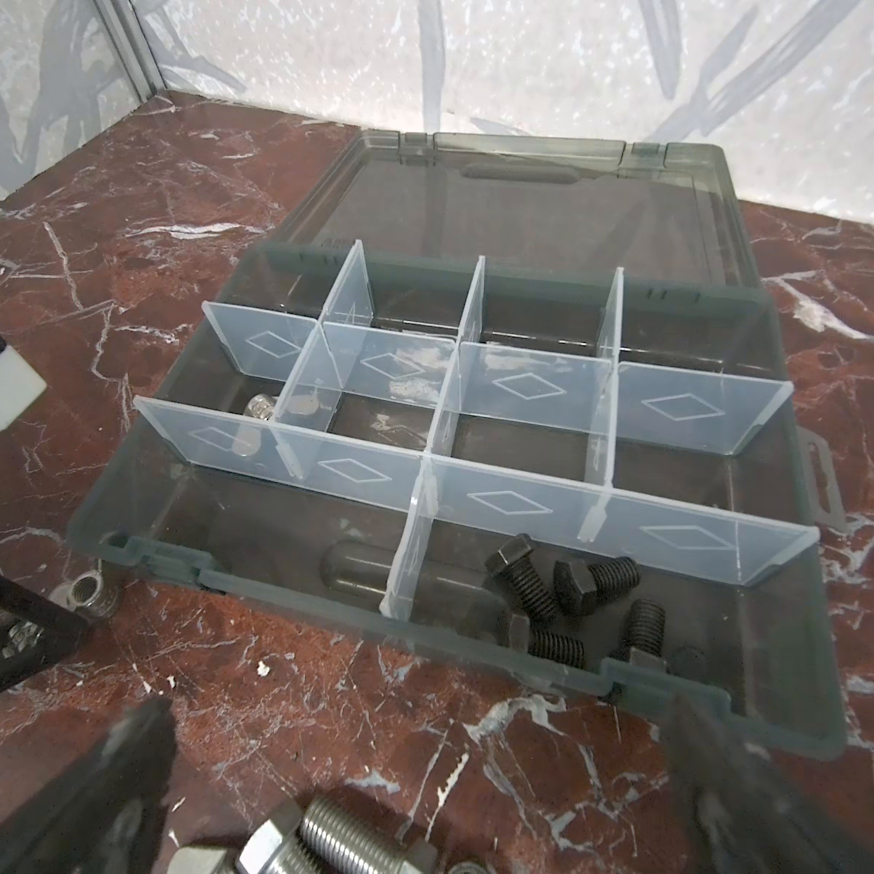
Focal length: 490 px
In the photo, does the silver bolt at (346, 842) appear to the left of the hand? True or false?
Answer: true
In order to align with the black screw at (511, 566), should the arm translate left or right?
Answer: Right, as far as I can tell.
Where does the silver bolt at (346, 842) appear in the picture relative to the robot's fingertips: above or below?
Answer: In the picture, the silver bolt at (346, 842) is below the robot's fingertips.
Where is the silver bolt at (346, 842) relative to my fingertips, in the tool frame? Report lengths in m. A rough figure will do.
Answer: Go 0.02 metres left, 0.11 metres down and 0.03 metres forward.
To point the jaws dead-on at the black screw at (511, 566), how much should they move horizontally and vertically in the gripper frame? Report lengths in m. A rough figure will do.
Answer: The in-plane displacement from the gripper axis to the black screw at (511, 566) amounts to 0.05 metres right and 0.06 metres down.
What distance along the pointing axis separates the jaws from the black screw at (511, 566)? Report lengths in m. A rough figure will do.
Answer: Approx. 0.11 metres.
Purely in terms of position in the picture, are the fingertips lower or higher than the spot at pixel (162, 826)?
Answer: The fingertips are higher in the picture.
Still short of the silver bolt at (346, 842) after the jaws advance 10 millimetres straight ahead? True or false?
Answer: true
